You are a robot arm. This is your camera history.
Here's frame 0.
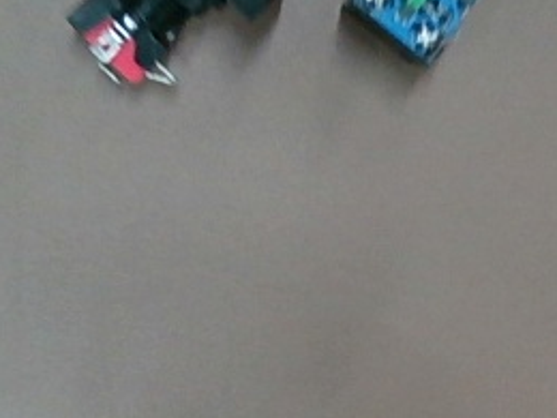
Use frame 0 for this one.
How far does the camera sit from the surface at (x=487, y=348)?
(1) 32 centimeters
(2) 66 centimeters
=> (1) 32 centimeters
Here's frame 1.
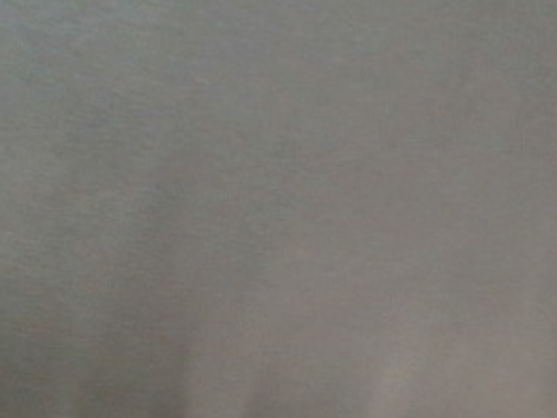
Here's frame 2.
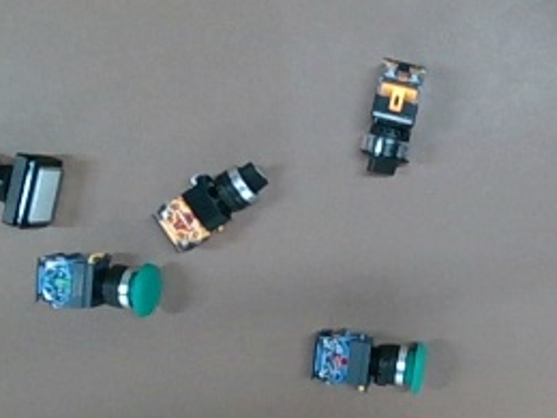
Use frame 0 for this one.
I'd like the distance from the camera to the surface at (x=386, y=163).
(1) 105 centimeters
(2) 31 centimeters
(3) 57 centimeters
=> (2) 31 centimeters
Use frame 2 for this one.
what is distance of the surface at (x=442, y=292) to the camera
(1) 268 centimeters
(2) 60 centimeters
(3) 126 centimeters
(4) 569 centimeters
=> (2) 60 centimeters
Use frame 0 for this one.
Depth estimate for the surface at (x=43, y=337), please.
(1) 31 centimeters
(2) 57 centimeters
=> (1) 31 centimeters
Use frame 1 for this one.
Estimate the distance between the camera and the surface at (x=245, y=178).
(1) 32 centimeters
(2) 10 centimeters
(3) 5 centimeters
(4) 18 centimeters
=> (4) 18 centimeters
